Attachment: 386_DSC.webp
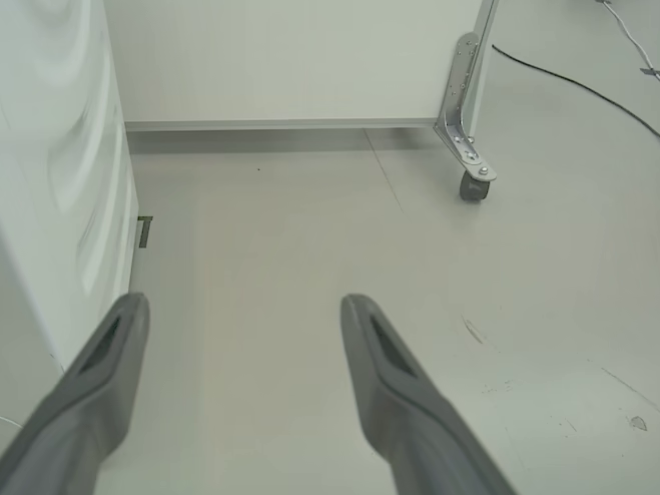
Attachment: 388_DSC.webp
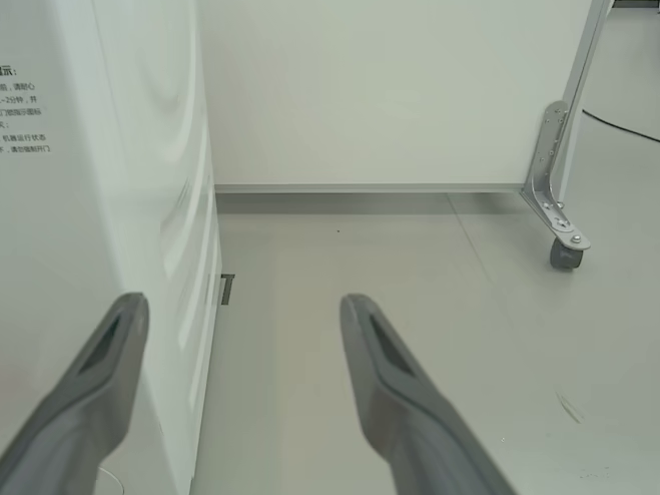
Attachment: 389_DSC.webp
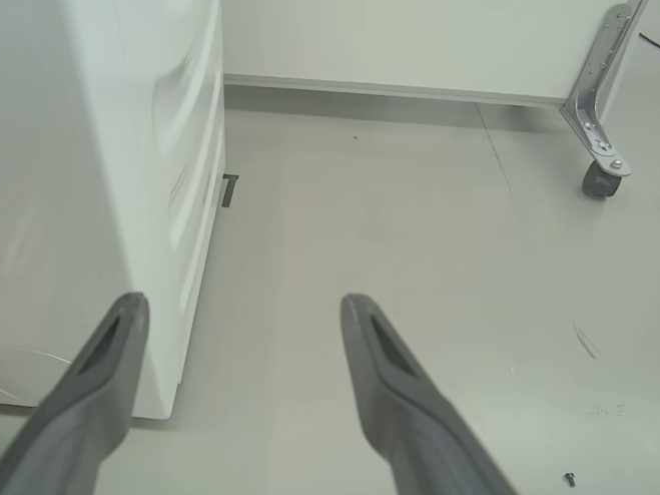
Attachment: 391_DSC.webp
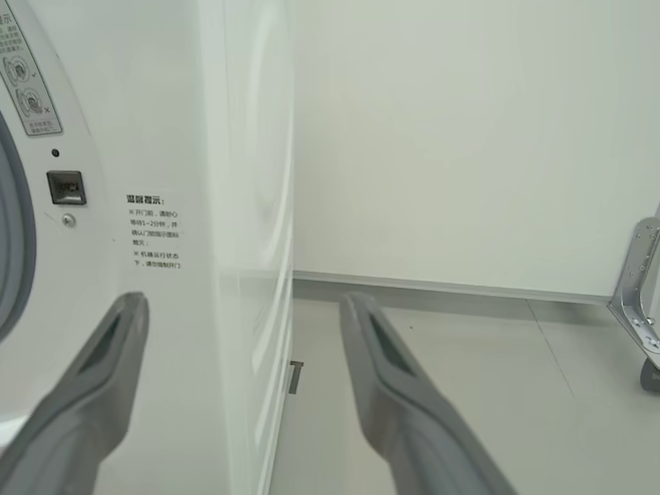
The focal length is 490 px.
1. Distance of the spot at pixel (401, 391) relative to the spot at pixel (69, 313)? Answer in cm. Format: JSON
{"result_cm": 29.9}
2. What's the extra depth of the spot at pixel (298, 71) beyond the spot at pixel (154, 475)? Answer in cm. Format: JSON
{"result_cm": 48.1}
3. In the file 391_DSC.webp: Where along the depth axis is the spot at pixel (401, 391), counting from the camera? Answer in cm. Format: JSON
{"result_cm": 9.2}
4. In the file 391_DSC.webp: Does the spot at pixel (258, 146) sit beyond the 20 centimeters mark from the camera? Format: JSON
{"result": true}
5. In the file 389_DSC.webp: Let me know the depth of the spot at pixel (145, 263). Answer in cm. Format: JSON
{"result_cm": 33.9}
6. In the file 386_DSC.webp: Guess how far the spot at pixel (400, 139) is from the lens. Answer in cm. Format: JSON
{"result_cm": 112.3}
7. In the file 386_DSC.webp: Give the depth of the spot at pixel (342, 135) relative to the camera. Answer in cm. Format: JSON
{"result_cm": 111.6}
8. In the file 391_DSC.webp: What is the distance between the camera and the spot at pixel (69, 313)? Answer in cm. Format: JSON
{"result_cm": 31.7}
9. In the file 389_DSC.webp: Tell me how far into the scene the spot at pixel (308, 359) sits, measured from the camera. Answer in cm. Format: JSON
{"result_cm": 57.0}
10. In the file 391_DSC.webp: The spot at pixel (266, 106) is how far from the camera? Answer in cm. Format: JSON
{"result_cm": 43.6}
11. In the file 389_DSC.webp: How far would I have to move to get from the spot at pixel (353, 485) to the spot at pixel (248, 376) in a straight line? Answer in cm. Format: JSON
{"result_cm": 15.9}
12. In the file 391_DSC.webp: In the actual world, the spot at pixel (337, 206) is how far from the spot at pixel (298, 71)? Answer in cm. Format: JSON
{"result_cm": 24.2}
